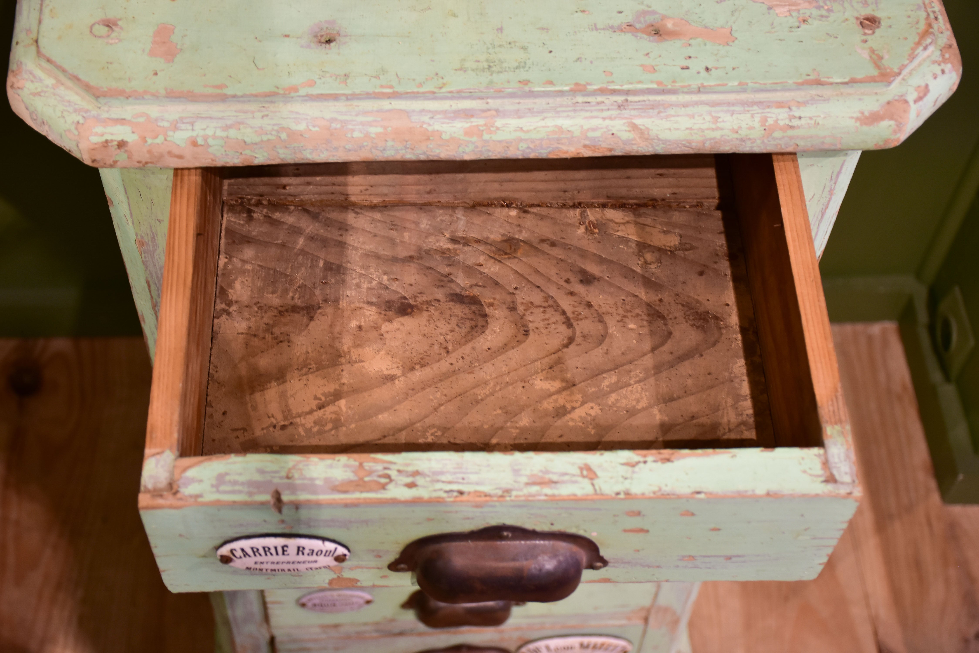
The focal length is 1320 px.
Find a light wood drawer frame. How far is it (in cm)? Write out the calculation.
Location: (506, 487)
Edge pixels: (144, 462), (849, 433)
Size in the image = √((849 − 144)² + (462 − 433)²) = 706 px
Real size ≈ 30.9 cm
Distance from the camera = focal length × real size ÷ size in the image = 1320 × 30.9 ÷ 706 = 57.8 cm
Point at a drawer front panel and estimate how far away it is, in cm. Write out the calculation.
Location: (602, 521)
Edge pixels: (152, 541), (842, 531)
Size in the image = √((842 − 152)² + (541 − 531)²) = 690 px
Real size ≈ 30.5 cm
Distance from the camera = focal length × real size ÷ size in the image = 1320 × 30.5 ÷ 690 = 58.3 cm
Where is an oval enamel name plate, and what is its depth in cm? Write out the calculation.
Location: (282, 553)
Edge pixels: (217, 553), (350, 553)
Size in the image = 350 − 217 = 133 px
Real size ≈ 5.9 cm
Distance from the camera = focal length × real size ÷ size in the image = 1320 × 5.9 ÷ 133 = 58.6 cm
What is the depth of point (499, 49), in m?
0.600
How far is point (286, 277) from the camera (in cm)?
68.2
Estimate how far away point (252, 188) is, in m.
0.712
